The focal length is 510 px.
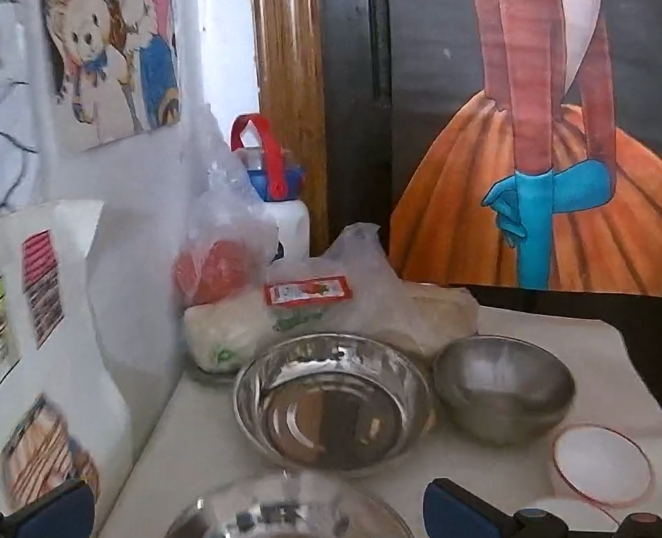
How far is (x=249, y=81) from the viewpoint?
58.3 cm

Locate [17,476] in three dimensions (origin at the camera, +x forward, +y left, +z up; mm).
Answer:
(217, 166, -106)

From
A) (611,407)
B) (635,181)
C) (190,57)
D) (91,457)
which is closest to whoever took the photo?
(91,457)

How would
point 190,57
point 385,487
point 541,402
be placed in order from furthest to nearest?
point 190,57, point 541,402, point 385,487

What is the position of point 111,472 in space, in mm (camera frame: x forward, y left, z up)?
(316, 154, -142)

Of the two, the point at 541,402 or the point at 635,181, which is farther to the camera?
the point at 635,181

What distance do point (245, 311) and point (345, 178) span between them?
17.57 inches

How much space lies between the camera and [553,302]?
36.54 inches

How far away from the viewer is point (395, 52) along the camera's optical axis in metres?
0.773

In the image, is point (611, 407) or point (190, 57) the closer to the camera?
point (611, 407)

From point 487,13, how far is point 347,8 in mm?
228

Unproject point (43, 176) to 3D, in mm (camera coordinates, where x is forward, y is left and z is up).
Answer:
(262, 163, 60)

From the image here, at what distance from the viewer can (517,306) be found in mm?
935

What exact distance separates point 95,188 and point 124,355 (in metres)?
0.134

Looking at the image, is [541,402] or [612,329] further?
[612,329]

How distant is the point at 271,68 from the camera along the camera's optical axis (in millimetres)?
573

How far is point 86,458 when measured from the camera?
284mm

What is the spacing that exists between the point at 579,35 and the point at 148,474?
2.965ft

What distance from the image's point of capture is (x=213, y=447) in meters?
0.385

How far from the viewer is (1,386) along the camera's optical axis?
215 millimetres

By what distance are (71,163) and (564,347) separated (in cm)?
52.7

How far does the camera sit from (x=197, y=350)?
1.503ft

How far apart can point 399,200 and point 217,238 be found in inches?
17.75
